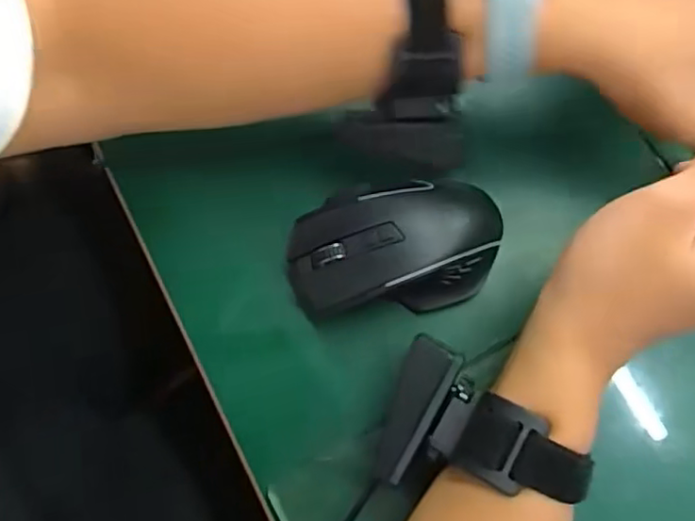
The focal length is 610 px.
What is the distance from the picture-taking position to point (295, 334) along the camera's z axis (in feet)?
1.169

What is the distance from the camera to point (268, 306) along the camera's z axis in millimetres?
362

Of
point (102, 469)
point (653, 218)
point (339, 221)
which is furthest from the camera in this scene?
point (102, 469)

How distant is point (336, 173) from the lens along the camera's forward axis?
0.367m

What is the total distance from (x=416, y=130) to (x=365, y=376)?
138 mm

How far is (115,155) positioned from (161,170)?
3.1cm

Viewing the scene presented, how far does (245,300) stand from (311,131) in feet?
0.347

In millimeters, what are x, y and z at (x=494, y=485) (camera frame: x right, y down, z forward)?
(62, 94, 254)

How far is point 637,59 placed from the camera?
28.2cm

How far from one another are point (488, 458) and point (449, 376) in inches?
1.81

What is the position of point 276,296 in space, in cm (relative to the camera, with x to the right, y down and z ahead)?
(-4.1, 2.1, 36.4)

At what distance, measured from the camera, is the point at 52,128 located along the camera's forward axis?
30.3cm

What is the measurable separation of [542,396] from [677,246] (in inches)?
3.30

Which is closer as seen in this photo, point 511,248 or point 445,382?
point 445,382

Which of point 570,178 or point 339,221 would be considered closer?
point 339,221

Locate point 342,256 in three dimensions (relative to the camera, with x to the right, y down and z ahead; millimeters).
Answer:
(-2, -2, 330)

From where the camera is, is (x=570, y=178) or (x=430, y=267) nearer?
(x=430, y=267)

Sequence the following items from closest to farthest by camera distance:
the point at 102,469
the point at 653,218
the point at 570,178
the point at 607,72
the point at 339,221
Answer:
the point at 653,218 < the point at 607,72 < the point at 339,221 < the point at 570,178 < the point at 102,469

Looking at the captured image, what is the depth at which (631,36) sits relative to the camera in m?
0.277

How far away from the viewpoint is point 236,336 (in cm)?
35.7

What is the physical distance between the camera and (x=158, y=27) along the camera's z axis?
288 millimetres

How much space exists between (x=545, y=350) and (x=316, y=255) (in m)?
0.132

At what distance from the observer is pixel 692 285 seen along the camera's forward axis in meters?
0.242
